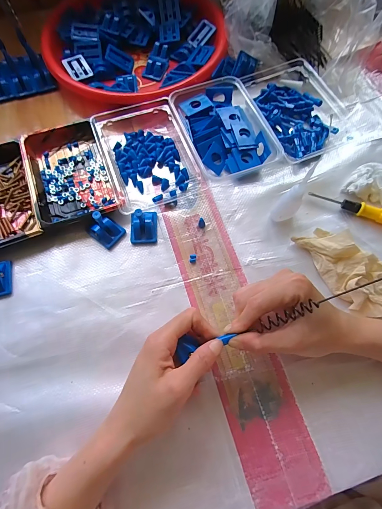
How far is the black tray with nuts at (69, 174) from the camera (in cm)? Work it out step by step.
Edge pixels: (57, 127), (79, 218)
Actual span: about 12.8 cm
Apparent span = sqrt((79 - 57)^2 + (218 - 127)^2) = 94 px
Focal length: about 280 px
Distance = focal length * actual span / apparent span = 280 * 12.8 / 94 = 38.1 cm
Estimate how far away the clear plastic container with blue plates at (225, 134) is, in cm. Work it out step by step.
Edge pixels: (200, 84), (250, 173)
Actual span: about 14.9 cm
Apparent span = sqrt((250 - 200)^2 + (173 - 84)^2) = 102 px
Distance = focal length * actual span / apparent span = 280 * 14.9 / 102 = 40.9 cm
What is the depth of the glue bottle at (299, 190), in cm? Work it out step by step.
Edge pixels: (321, 157), (272, 220)
Actual span: about 9.3 cm
Apparent span = sqrt((321 - 272)^2 + (220 - 157)^2) = 80 px
Distance = focal length * actual span / apparent span = 280 * 9.3 / 80 = 32.5 cm
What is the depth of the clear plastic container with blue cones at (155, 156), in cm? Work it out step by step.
Edge pixels: (129, 107), (164, 210)
Actual span: about 15.4 cm
Apparent span = sqrt((164 - 129)^2 + (210 - 107)^2) = 109 px
Distance = focal length * actual span / apparent span = 280 * 15.4 / 109 = 39.6 cm
